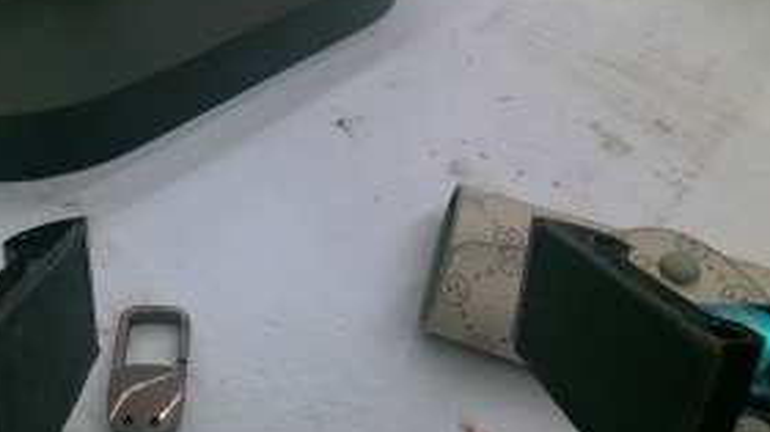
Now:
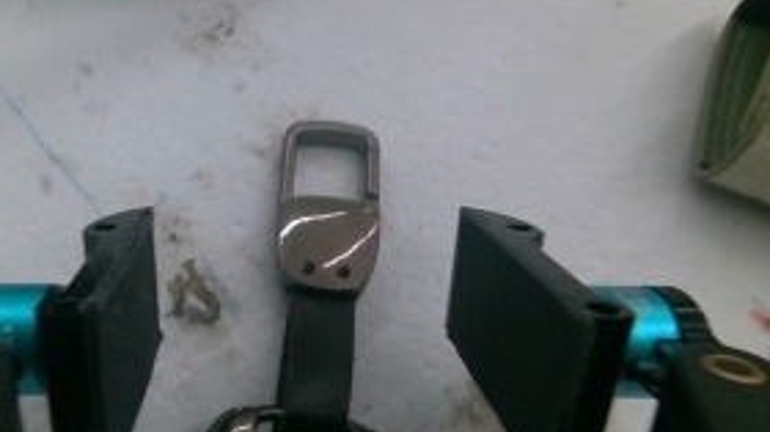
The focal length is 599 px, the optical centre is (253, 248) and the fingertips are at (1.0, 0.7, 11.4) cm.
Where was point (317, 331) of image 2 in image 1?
out of view
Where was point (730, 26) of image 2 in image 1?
[446, 213]
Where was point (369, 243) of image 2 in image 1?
[176, 398]
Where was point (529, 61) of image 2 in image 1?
[309, 246]
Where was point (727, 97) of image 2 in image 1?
[439, 266]
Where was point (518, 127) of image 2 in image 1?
[299, 297]
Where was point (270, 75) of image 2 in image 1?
[116, 270]
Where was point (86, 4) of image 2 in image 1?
out of view
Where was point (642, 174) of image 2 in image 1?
[386, 327]
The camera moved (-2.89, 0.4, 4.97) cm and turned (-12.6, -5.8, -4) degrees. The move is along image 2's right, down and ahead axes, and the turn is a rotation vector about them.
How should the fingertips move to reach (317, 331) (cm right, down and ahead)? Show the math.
In image 1: out of view, so can't triangulate
Depth by eye: about 11.1 cm
Right of the camera = (x - centre x) * depth / focal length = (317 - 253) * 11.1 / 599 = 1.2 cm
Down from the camera = (y - centre y) * depth / focal length = (331 - 248) * 11.1 / 599 = 1.5 cm
From the fingertips = (right, down, depth) - fingertips = (1.2, 1.5, 11.1) - (1.0, 0.7, 11.4) = (0.2, 0.8, -0.3) cm
Would closing now pinch that exact spot? yes
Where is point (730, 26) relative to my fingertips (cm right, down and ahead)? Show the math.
In image 1: (446, 213)
Lens distortion: small
Corrected for the turn = (446, 213) rotated by (12.6, 5.8, 4) degrees = (531, 90)
Disparity in x = 531 - 730 = -199 px
Pixels from centre = 531 - 253 = 278 px
Depth = (focal length * move right - pixels from centre * move ahead) / disparity = (599 * (-2.89) - 278 * 4.97) / (-199) = (-1731.11 - 1381.66) / (-199) = -3112.77 / (-199) = 15.6 cm
Right of the camera: about 12.6 cm
Down from the camera: about -5.9 cm
From the fingertips = (right, down, depth) - fingertips = (12.6, -5.9, 15.6) - (1.0, 0.7, 11.4) = (11.6, -6.6, 4.2) cm
Would closing now pinch that exact spot? no
